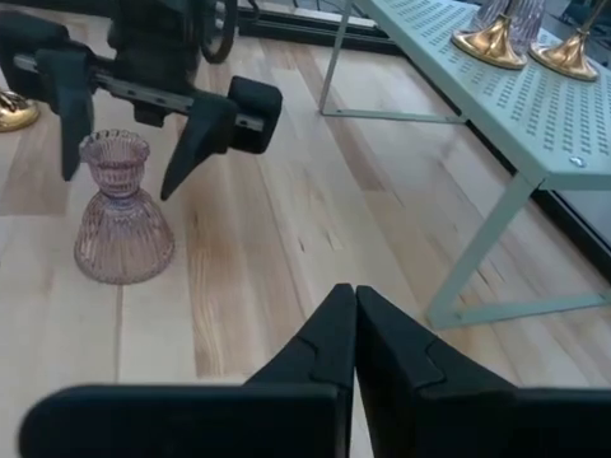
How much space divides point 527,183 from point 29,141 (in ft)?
1.275

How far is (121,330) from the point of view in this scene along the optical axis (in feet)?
0.848

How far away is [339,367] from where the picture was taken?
0.063 meters

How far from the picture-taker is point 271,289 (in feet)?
1.004

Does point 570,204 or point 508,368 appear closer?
point 508,368

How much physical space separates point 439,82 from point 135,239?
23.8cm

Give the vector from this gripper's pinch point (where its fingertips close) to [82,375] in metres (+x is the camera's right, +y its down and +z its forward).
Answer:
(-0.139, 0.064, 0.125)

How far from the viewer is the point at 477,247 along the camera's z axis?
253 mm

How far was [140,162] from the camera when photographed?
10.16 inches

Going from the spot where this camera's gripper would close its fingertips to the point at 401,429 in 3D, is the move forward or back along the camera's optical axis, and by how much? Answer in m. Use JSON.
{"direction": "back", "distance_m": 0.045}

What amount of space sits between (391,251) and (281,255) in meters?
0.100

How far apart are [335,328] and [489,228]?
20.0 centimetres

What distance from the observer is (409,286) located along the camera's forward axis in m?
0.339

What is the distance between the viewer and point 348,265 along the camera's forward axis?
341 mm

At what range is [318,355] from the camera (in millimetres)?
67

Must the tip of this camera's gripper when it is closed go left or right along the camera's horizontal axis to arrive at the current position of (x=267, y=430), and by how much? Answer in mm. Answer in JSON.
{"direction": "left", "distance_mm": 17}

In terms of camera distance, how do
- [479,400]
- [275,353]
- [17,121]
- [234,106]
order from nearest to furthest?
[479,400], [275,353], [234,106], [17,121]

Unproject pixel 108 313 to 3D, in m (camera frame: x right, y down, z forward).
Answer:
(-0.125, 0.054, 0.264)

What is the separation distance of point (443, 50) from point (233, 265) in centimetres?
23.2

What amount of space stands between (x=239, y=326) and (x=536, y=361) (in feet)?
0.745

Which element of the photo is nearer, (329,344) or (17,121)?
(329,344)

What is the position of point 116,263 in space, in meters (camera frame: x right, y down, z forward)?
(-0.128, 0.024, 0.282)

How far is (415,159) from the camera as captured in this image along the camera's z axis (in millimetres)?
487

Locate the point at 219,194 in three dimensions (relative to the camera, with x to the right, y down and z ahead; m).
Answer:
(-0.076, -0.031, 0.368)

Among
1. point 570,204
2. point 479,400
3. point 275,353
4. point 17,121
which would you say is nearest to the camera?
point 479,400

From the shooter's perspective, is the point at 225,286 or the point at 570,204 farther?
the point at 570,204

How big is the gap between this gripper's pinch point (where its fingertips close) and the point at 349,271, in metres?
0.228
